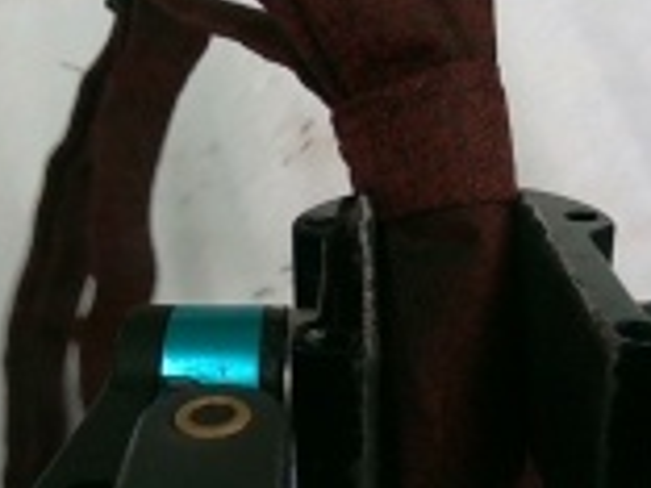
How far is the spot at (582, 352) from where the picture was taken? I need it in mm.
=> 81
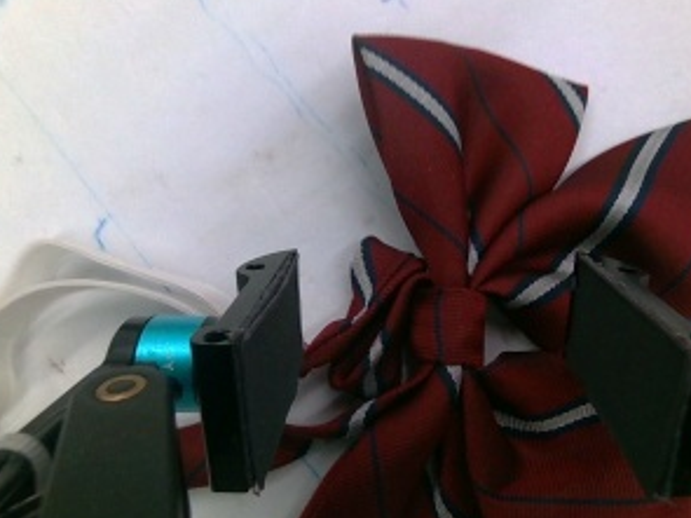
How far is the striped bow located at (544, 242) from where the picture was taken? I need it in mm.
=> 107
